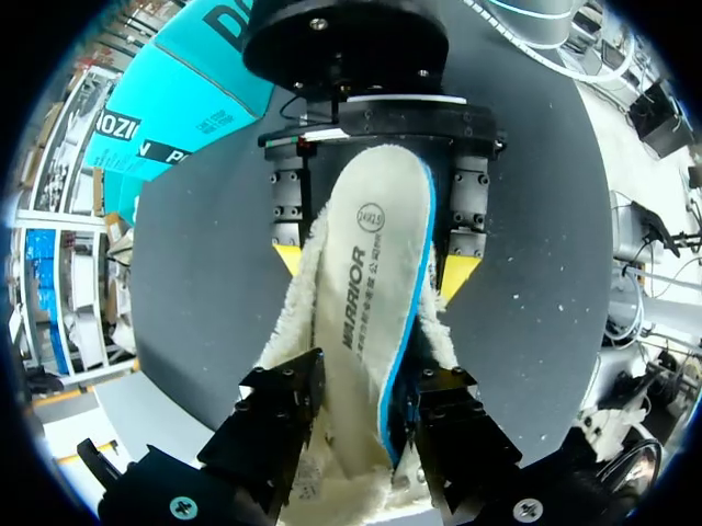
Does the insole seen at (368,318) sit beyond the 0.2 metres mark from the camera? True or false?
Answer: False.
The surface at (532,216) is how far from the camera? Use a full sentence.
Answer: The z-distance from the camera to the surface at (532,216) is 0.13 metres.
Tell me: the surface at (188,159) or the surface at (462,342), which is nearer the camera? Use a full sentence.
Answer: When the surface at (188,159) and the surface at (462,342) are compared by distance to the camera, the closer is the surface at (462,342).
Estimate the true distance between the surface at (188,159) and the insole seen at (368,318). Use a full sentence.
Answer: A string stretched from the surface at (188,159) to the insole seen at (368,318) would measure 0.31 metres.
Which is closest to the camera between the surface at (468,163) and the surface at (255,392)? Use a full sentence.
Answer: Of the surface at (468,163) and the surface at (255,392), the one in front from the camera's view is the surface at (255,392).
depth from camera for the surface at (396,299)
Use a full sentence.
Answer: The camera sees the surface at (396,299) at a depth of 0.09 metres.
camera to the surface at (176,252) distance pls
Use a full sentence.
Answer: The photo places the surface at (176,252) at a depth of 0.23 metres.
